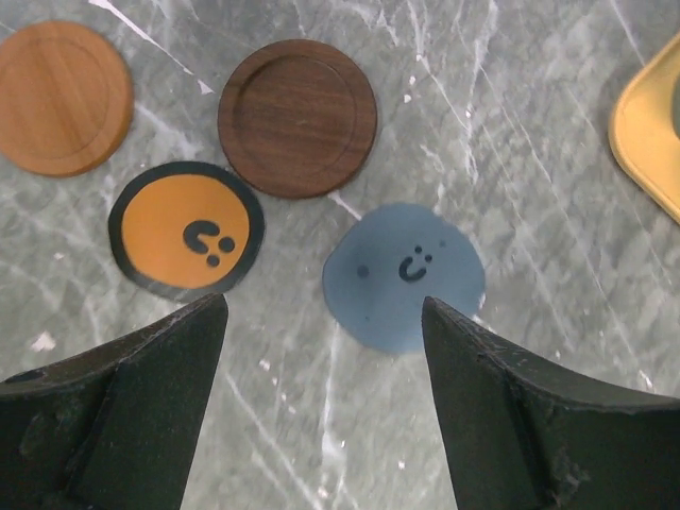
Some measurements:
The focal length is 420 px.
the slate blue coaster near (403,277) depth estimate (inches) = 9.3
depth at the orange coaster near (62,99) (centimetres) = 23.9
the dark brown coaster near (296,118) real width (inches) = 3.5
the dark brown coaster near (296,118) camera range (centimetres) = 23.3
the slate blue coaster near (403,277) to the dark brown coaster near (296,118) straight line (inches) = 4.2
